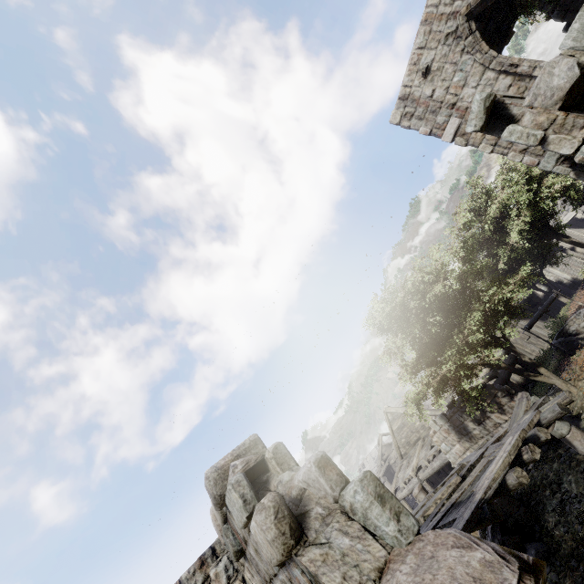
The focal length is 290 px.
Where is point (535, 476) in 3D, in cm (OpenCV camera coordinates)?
(813, 617, 976)

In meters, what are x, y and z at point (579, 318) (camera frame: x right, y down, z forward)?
(12.03, 1.09, 12.20)

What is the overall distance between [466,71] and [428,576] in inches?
463

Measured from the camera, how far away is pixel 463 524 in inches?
192

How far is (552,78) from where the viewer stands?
3.74m

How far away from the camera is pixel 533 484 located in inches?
379

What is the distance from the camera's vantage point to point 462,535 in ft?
5.50

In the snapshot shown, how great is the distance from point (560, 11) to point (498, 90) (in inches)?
239

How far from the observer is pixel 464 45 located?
8570mm

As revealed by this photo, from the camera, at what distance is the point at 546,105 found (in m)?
3.83

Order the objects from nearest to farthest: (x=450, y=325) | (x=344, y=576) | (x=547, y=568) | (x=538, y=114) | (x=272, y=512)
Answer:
(x=344, y=576) → (x=272, y=512) → (x=538, y=114) → (x=547, y=568) → (x=450, y=325)

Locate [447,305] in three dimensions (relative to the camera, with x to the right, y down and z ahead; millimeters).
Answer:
(6319, 537, 11859)

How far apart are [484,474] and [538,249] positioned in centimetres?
2268

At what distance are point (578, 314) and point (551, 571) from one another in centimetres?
1032

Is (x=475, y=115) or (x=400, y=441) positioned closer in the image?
(x=475, y=115)

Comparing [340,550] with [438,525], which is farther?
[438,525]

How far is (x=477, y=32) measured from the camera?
8.38m

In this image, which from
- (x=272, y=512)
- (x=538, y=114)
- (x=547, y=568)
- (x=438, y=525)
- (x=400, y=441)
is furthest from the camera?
(x=400, y=441)

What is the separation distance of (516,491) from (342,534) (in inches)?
470

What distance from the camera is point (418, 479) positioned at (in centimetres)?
1898

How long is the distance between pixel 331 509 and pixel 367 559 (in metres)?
0.46

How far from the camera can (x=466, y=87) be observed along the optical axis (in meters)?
8.89

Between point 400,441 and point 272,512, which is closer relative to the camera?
point 272,512
